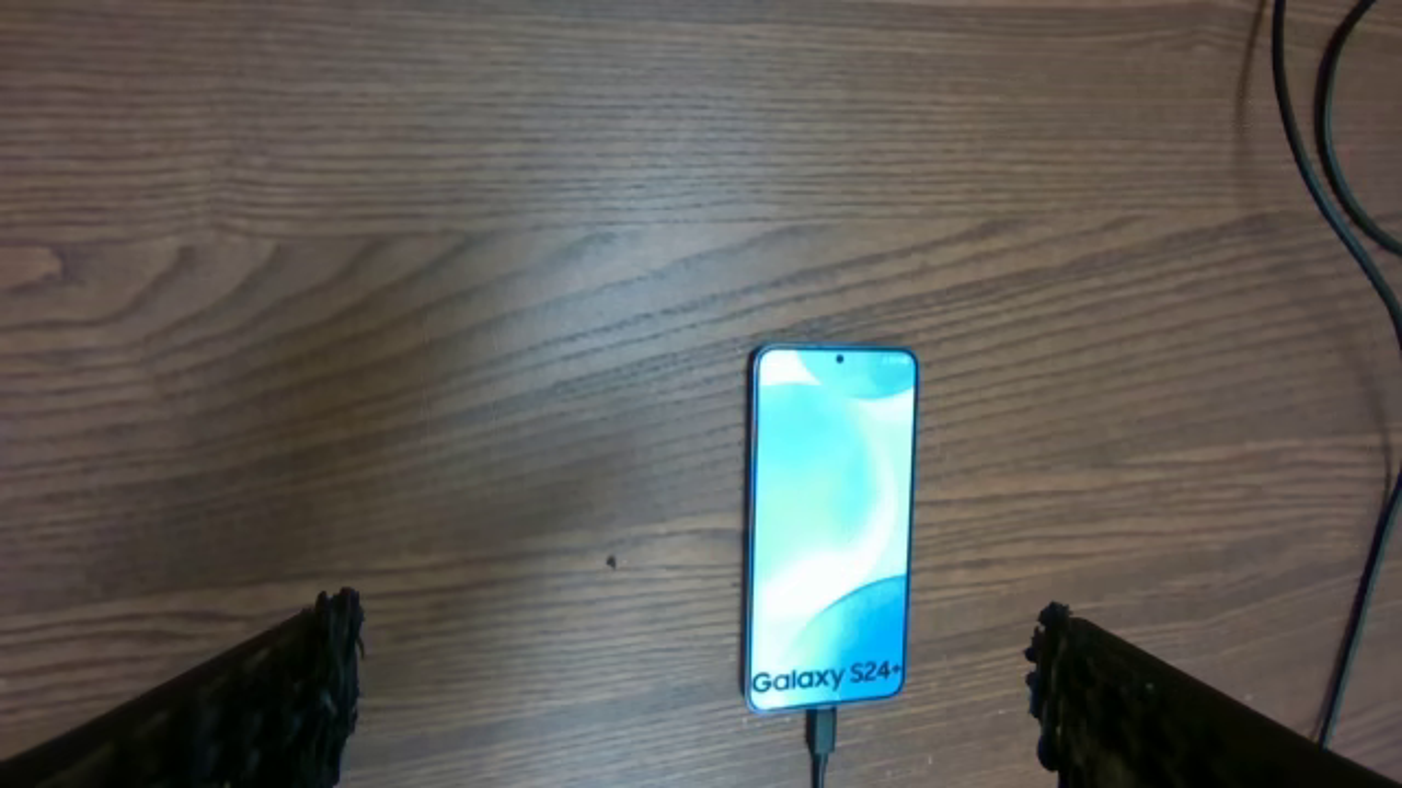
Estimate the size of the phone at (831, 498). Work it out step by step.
Physical size ≈ 15.7 cm
Endpoints: (827, 705), (835, 346)
Size in pixels = √((835 − 827)² + (705 − 346)²) = 359 px
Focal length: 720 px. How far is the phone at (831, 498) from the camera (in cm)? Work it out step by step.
Depth = focal length × physical size / size in pixels = 720 × 15.7 / 359 = 31.5 cm
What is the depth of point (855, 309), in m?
0.31
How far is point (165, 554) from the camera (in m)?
0.25
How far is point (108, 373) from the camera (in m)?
0.24
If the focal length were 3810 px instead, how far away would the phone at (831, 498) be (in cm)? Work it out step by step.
Depth = focal length × physical size / size in pixels = 3810 × 15.7 / 359 = 166.6 cm
